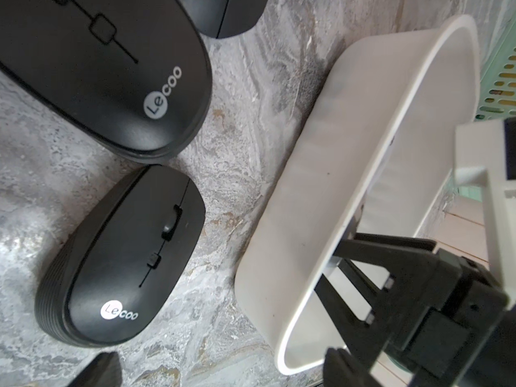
Along the viewing direction, how far away is the full-view Lecoo mouse at pixel x=117, y=266 (inches)? 4.9
lateral offset of the full-view Lecoo mouse at pixel x=117, y=266 from the gripper fingers (inches)? Positive means right. -1.8
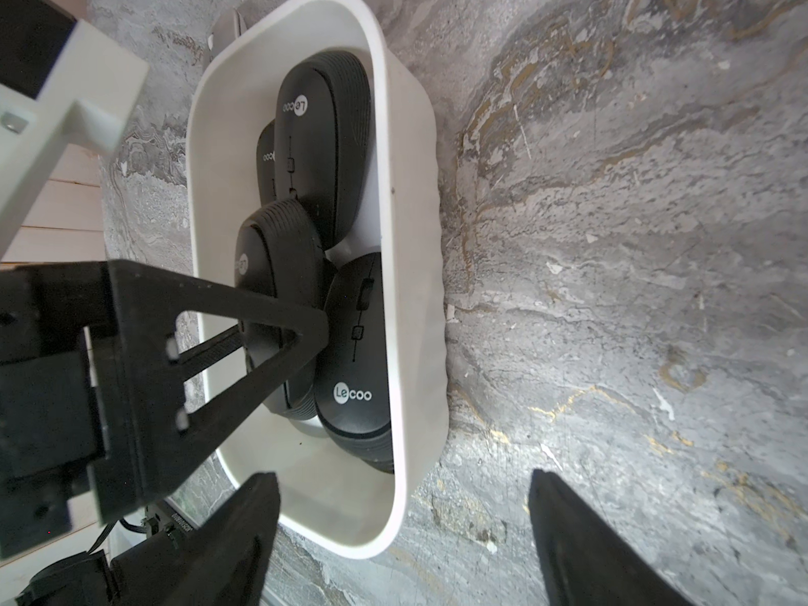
Along the viewing direction, how far away is the black mouse at pixel x=325, y=94 (inches)? 6.3
lateral offset of the black mouse at pixel x=325, y=94 from the gripper fingers (inches)? Positive means right. -1.5
